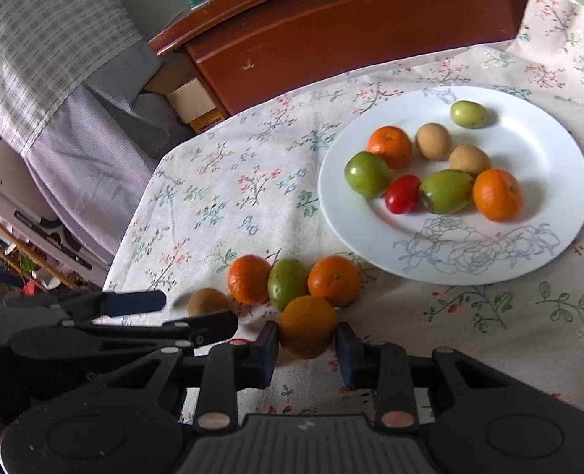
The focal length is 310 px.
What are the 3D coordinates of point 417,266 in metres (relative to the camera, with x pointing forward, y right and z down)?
(0.159, 0.068, 0.016)

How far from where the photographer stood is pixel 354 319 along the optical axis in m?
0.170

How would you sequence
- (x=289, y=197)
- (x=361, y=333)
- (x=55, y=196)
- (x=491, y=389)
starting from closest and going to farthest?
(x=491, y=389) → (x=361, y=333) → (x=289, y=197) → (x=55, y=196)

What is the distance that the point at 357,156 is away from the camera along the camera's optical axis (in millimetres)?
203

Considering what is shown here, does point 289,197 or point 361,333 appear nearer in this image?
point 361,333

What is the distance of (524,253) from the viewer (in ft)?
0.438

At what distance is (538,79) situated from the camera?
21.7 centimetres

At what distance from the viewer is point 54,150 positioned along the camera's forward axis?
460mm

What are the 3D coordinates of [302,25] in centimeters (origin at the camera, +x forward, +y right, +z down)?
(29.3, 0.9, -23.8)

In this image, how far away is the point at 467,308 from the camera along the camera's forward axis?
14.4cm

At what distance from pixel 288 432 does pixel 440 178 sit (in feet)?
0.542

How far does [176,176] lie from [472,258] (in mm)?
360

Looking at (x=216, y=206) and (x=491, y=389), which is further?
(x=216, y=206)

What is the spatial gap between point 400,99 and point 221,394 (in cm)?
28.1

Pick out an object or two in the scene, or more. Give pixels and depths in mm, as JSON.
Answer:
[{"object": "green fruit", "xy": [286, 283], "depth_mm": 182}, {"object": "white plate", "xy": [552, 141], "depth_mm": 163}]

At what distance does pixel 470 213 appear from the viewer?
6.79 inches

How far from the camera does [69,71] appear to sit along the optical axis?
39.4 cm

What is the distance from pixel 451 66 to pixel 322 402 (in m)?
0.357
